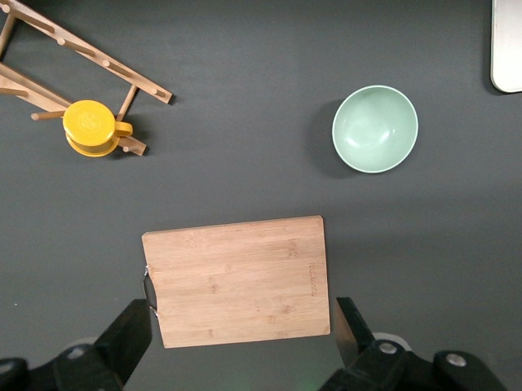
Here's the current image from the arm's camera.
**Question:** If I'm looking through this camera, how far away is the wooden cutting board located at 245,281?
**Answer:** It's about 23.3 inches away.

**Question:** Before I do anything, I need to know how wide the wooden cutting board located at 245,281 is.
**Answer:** That'd be about 12.7 inches.

